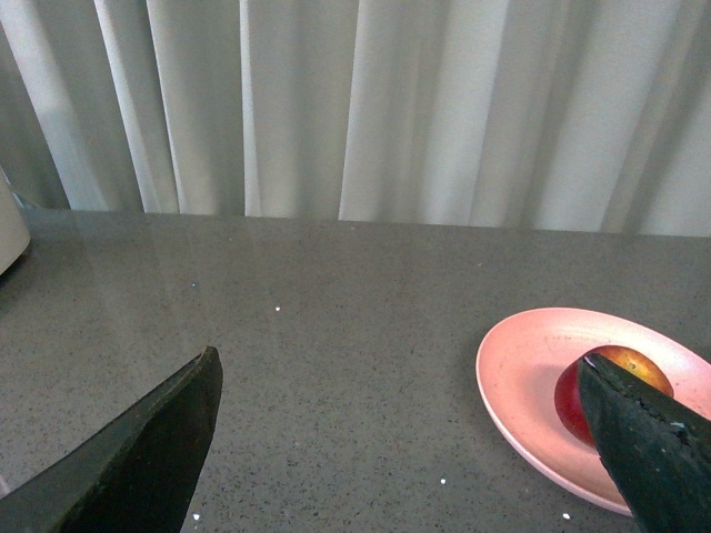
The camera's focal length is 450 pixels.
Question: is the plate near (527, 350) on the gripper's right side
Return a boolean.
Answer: True

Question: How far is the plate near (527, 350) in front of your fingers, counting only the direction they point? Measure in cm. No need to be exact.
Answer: Roughly 28 cm

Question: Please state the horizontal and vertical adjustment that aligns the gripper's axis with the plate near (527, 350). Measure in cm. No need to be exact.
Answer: 17 cm to the right; 23 cm down

